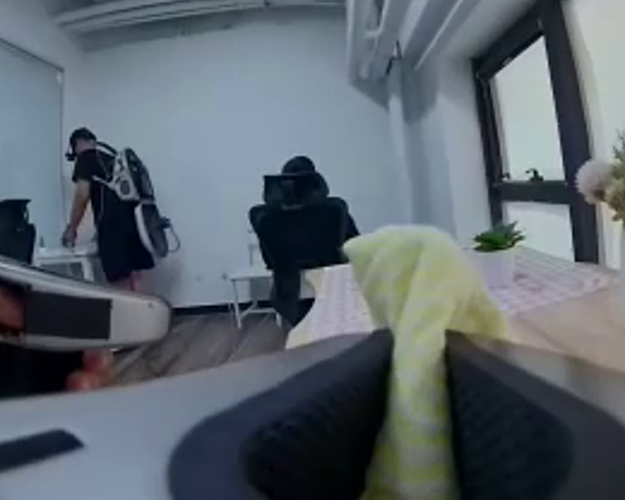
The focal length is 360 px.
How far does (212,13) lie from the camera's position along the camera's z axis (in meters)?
3.269

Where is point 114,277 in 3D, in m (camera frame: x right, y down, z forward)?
(-1.692, 0.282, 3.166)

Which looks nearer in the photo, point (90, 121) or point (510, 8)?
point (510, 8)

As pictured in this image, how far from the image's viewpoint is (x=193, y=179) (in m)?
3.519

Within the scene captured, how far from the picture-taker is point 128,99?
348.7 cm

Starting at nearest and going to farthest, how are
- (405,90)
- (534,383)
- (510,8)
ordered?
(534,383) → (510,8) → (405,90)

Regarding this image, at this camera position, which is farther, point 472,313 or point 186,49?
point 186,49

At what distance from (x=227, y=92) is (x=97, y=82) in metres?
1.481

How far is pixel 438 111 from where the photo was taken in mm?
2269

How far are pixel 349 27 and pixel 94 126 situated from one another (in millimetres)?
2890

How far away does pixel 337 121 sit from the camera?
10.768ft

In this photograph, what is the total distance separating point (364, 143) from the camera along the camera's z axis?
327.8cm

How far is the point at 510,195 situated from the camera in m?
1.991

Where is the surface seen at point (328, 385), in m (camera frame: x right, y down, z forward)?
(0.003, 0.031, 0.086)

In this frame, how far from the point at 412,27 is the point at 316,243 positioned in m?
1.548

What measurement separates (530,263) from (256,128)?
2.948 m

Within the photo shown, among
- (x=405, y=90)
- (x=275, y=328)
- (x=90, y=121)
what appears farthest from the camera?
(x=90, y=121)

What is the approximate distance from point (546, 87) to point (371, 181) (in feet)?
6.629

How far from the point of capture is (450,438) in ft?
0.337

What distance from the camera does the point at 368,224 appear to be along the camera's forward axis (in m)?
3.369

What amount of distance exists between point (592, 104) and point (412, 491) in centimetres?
158.6

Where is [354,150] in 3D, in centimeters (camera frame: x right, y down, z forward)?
(37.1, -91.8, 330.0)

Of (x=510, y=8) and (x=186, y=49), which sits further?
(x=186, y=49)
